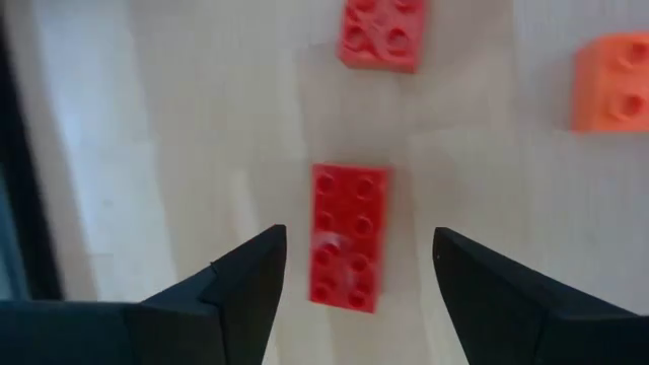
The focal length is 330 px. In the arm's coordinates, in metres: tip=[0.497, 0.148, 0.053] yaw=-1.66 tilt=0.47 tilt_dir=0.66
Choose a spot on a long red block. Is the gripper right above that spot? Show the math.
Long red block: pixel (348, 235)
Spot straight below the gripper: (372, 232)
Gap right in the picture ≈ -0.010 m
Gap up in the picture ≈ -0.002 m
Picture right, in the arm's axes = (cos(yaw), sin(yaw)) = (cos(-1.66), sin(-1.66)) = (-0.089, -0.996)
Picture up, in the arm's axes = (-sin(yaw), cos(yaw)) = (0.996, -0.089)
Move = gap right × picture right + gap up × picture up = -0.010 × (-0.089, -0.996) + (-0.002) × (0.996, -0.089) = (-0.001, 0.010) m
Target = tip + move = (0.497, 0.148) + (-0.001, 0.010) = (0.496, 0.158) m
Distance to move = √((-0.001)² + 0.010²) = 0.010 m
Lined up (within 0.02 m)? 0.010 < 0.02, so yes
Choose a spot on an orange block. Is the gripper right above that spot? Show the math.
Orange block: pixel (611, 82)
Spot straight below the gripper: (372, 232)
Gap right in the picture ≈ 0.080 m
Gap up in the picture ≈ 0.052 m
Picture right, in the arm's axes = (cos(yaw), sin(yaw)) = (cos(-1.66), sin(-1.66)) = (-0.089, -0.996)
Picture up, in the arm's axes = (-sin(yaw), cos(yaw)) = (0.996, -0.089)
Move = gap right × picture right + gap up × picture up = 0.080 × (-0.089, -0.996) + 0.052 × (0.996, -0.089) = (0.045, -0.084) m
Target = tip + move = (0.497, 0.148) + (0.045, -0.084) = (0.542, 0.064) m
Distance to move = √(0.045² + (-0.084)²) = 0.095 m
Lined up (within 0.02 m)? 0.095 ≥ 0.02, so no
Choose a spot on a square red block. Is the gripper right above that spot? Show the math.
Square red block: pixel (382, 32)
Spot straight below the gripper: (372, 232)
Gap right in the picture ≈ 0.005 m
Gap up in the picture ≈ 0.078 m
Picture right, in the arm's axes = (cos(yaw), sin(yaw)) = (cos(-1.66), sin(-1.66)) = (-0.089, -0.996)
Picture up, in the arm's axes = (-sin(yaw), cos(yaw)) = (0.996, -0.089)
Move = gap right × picture right + gap up × picture up = 0.005 × (-0.089, -0.996) + 0.078 × (0.996, -0.089) = (0.077, -0.012) m
Target = tip + move = (0.497, 0.148) + (0.077, -0.012) = (0.574, 0.136) m
Distance to move = √(0.077² + (-0.012)²) = 0.078 m
Lined up (within 0.02 m)? 0.078 ≥ 0.02, so no
